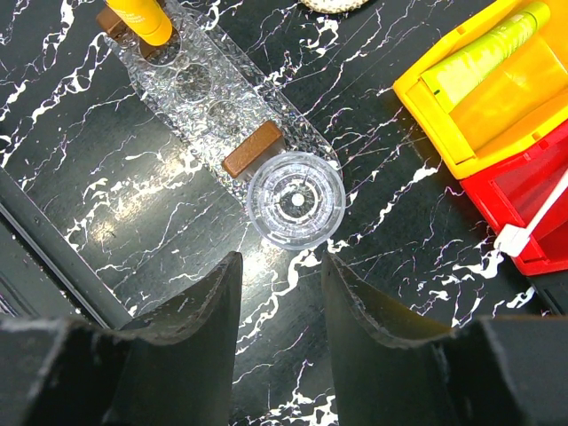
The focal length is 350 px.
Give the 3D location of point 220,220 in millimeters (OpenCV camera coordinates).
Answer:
(-75, 4, 392)

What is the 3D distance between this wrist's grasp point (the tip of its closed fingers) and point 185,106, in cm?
22.8

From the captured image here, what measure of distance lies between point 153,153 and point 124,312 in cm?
18.9

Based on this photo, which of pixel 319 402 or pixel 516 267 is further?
pixel 319 402

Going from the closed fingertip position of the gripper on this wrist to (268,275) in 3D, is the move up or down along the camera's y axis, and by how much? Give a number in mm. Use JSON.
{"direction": "down", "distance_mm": 47}

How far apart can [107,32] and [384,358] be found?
35.9 centimetres

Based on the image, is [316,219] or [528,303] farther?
[528,303]

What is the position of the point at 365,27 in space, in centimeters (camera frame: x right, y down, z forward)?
(8.5, -20.7, 37.7)

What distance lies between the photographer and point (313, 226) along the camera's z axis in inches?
12.20

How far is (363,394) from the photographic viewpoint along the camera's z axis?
72 millimetres

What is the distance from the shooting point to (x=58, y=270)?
0.404 meters

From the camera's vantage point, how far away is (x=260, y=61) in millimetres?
383

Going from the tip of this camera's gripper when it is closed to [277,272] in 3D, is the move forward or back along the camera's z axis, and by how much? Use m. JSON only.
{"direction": "forward", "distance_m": 0.243}

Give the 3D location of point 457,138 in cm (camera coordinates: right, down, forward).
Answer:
(16.6, -7.6, 33.7)

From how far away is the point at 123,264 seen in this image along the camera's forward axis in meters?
0.399

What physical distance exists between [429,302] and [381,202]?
124 millimetres

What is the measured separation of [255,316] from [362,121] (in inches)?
9.82

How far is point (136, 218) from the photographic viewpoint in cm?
39.6

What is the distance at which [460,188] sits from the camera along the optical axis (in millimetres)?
381

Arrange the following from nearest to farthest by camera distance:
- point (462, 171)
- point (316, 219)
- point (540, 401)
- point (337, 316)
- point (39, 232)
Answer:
1. point (540, 401)
2. point (337, 316)
3. point (316, 219)
4. point (462, 171)
5. point (39, 232)

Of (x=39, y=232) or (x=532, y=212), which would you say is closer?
(x=532, y=212)

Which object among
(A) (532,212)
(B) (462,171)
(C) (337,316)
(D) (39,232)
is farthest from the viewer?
(D) (39,232)

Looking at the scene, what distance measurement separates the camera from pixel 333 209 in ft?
0.988

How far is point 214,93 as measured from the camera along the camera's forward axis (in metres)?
0.317

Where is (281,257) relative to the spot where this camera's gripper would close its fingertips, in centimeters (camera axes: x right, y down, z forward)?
(-0.5, 2.7, 24.2)

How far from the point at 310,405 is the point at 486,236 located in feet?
0.906

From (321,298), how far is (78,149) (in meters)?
0.325
